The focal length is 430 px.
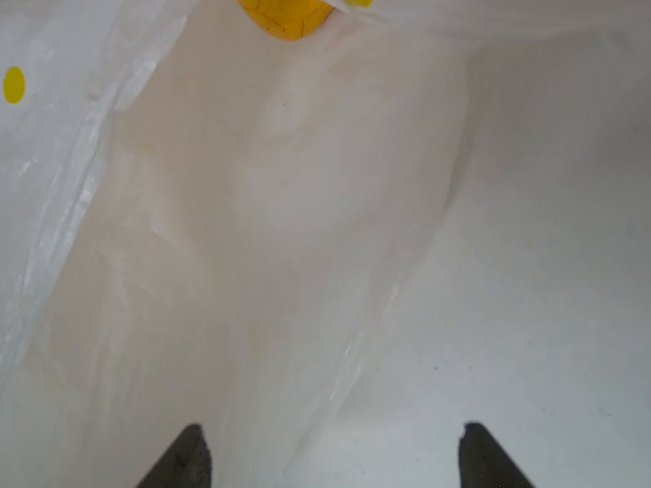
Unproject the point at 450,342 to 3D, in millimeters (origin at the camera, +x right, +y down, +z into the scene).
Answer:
(60, 43, 209)

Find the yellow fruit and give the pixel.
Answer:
[277, 4]

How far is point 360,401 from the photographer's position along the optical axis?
25.6cm

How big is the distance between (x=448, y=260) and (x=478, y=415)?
0.066 meters

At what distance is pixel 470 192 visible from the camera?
0.645 ft

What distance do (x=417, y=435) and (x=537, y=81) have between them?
166 mm

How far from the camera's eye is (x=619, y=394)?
157mm

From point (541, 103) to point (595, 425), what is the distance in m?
0.117

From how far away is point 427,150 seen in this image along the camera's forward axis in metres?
0.212

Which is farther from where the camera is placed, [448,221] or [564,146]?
[448,221]

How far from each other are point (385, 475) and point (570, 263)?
0.147 m

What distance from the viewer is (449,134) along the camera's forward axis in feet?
0.664

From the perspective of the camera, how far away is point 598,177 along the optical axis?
6.20 inches

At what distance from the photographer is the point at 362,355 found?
0.254m

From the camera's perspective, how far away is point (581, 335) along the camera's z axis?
0.543 ft

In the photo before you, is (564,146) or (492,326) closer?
(564,146)

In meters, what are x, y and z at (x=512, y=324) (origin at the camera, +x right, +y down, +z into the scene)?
(0.079, 0.031, 0.185)
